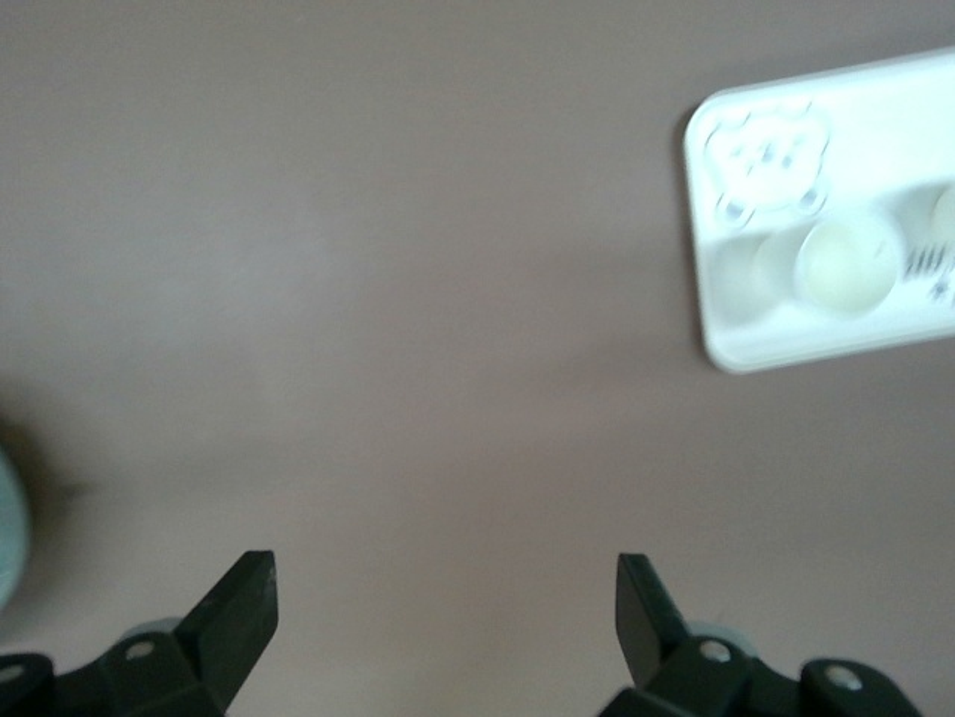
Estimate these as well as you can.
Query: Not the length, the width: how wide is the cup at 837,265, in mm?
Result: Somewhere near 69 millimetres.
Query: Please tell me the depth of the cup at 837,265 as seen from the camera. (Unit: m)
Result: Estimated at 0.435 metres.
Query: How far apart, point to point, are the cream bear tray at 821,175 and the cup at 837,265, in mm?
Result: It comes to 86 millimetres.
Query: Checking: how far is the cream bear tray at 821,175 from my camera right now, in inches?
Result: 18.4 inches.
